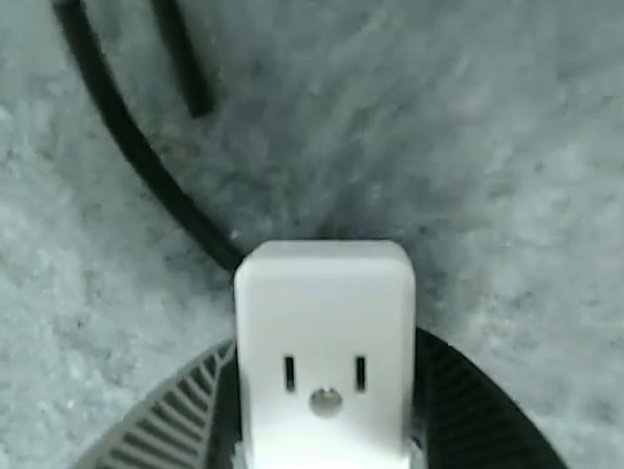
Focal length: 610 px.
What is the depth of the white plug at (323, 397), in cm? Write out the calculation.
Actual span: about 3.1 cm
Endpoints: (241, 397), (410, 397)
Span in the image = 410 - 241 = 169 px
Distance from the camera = focal length * actual span / span in the image = 610 * 3.1 / 169 = 11.2 cm
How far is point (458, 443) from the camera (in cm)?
9.7
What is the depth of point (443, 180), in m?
0.122
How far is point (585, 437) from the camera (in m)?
0.142
